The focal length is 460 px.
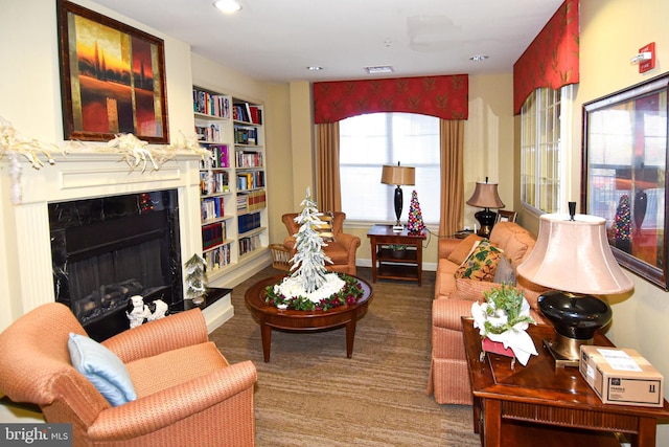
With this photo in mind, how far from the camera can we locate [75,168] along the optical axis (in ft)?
9.69

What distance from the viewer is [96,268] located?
133 inches

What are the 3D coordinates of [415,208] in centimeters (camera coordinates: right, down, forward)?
(99, -18, 566)

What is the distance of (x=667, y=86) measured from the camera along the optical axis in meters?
1.91

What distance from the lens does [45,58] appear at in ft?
9.26

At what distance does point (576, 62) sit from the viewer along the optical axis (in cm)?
303

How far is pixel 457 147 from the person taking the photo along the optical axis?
591 cm

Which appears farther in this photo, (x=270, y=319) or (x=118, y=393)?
(x=270, y=319)

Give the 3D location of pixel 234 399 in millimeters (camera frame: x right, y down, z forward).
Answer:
(-434, 763, 2010)

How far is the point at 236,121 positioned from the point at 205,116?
28.9 inches

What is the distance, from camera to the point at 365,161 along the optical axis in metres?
6.41

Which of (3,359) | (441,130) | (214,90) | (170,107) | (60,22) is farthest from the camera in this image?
(441,130)

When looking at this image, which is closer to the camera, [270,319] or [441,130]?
[270,319]

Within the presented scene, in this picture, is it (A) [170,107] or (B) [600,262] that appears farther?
(A) [170,107]

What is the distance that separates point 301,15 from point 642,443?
3202 mm

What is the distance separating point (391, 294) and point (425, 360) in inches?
65.8

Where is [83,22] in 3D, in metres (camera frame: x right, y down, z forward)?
(-1.66, -1.33, 3.06)

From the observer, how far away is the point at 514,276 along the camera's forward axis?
9.72 ft

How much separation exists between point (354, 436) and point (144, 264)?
7.66ft

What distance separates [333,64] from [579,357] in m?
4.08

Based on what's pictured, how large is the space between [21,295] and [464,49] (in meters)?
4.14

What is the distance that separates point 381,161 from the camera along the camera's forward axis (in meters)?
6.35

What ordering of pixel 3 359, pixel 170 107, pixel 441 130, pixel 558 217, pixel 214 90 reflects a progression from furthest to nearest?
pixel 441 130, pixel 214 90, pixel 170 107, pixel 558 217, pixel 3 359
